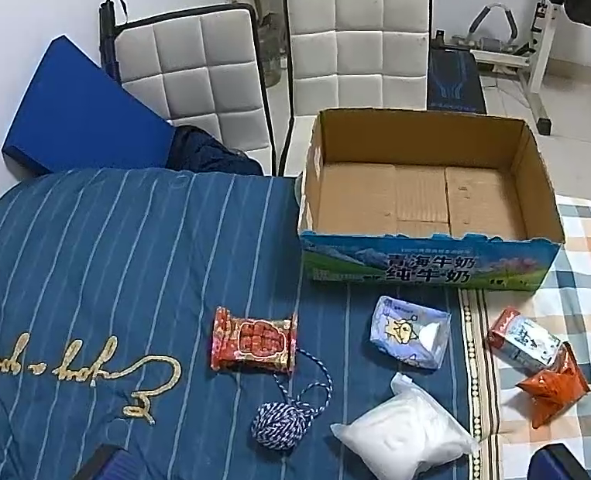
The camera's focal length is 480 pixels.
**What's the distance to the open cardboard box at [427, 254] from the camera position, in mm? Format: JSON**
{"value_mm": 525}

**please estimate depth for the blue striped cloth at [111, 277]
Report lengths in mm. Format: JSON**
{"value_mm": 598}

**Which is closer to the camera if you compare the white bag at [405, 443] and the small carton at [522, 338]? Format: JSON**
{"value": "white bag"}

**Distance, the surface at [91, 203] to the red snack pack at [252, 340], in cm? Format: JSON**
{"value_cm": 35}

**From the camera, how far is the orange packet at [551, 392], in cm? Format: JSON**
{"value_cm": 45}

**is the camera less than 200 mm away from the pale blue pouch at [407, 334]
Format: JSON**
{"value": false}

